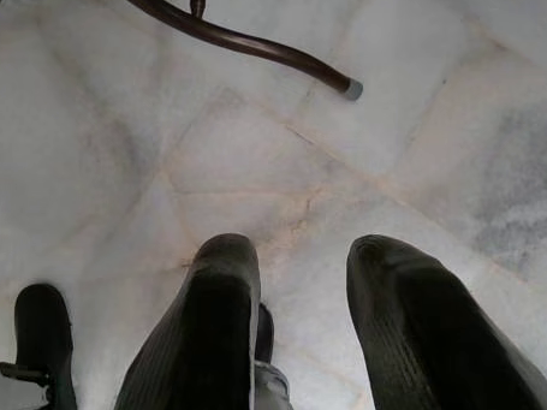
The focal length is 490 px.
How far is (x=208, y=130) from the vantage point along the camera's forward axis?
658 millimetres

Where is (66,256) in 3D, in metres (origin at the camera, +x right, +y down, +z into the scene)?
(-0.278, 0.070, 0.631)

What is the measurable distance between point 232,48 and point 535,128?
41.5 cm

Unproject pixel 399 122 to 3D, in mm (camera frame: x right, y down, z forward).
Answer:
(168, -110, 665)

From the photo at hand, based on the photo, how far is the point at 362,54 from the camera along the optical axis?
0.677 m

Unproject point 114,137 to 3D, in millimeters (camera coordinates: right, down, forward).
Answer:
(-218, -93, 654)

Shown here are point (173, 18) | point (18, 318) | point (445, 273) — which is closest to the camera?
point (445, 273)

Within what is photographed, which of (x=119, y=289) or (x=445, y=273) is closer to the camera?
(x=445, y=273)

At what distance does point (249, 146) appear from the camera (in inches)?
25.83

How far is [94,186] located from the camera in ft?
2.115

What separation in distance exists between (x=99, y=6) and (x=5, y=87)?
0.177 metres

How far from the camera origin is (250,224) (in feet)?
2.108

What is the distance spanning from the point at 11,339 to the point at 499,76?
743 mm

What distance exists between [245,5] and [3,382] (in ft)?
1.837

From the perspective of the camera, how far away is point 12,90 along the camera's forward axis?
2.171ft

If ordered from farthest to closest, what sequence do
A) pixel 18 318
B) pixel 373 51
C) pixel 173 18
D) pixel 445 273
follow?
pixel 373 51
pixel 18 318
pixel 173 18
pixel 445 273

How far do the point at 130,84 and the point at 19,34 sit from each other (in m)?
0.185

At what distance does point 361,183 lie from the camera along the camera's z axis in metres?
0.653

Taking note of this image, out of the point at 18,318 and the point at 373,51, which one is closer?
the point at 18,318

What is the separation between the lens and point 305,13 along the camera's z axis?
0.683 meters

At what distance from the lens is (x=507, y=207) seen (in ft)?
2.149

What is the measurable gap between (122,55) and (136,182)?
0.182 metres

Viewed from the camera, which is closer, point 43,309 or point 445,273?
point 445,273
